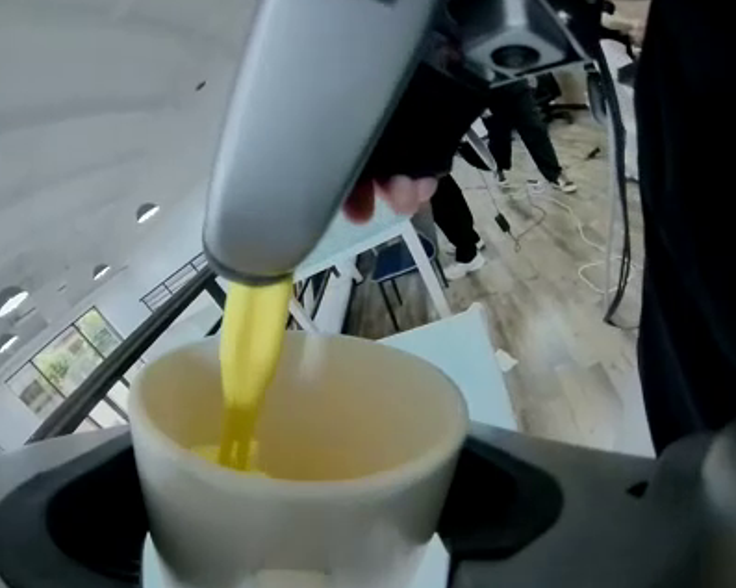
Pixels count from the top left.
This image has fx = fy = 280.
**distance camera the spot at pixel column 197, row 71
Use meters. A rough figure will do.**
3.2 m

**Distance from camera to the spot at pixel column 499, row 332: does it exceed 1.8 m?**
No

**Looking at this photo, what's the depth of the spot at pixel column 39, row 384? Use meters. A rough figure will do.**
2.9 m

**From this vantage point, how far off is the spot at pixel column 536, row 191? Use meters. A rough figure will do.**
2.4 m

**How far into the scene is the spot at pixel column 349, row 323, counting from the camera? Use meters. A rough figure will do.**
2.1 m

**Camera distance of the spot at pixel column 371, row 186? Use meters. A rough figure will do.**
0.1 m

